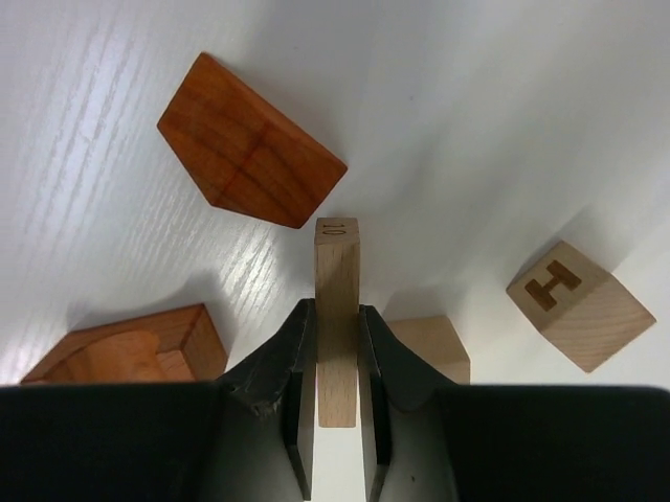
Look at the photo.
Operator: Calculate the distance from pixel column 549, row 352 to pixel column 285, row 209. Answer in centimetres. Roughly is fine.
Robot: approx. 13 centimetres
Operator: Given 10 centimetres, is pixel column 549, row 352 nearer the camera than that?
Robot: no
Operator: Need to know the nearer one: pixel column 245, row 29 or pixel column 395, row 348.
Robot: pixel column 395, row 348
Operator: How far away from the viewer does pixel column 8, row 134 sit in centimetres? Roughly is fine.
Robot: approx. 13 centimetres
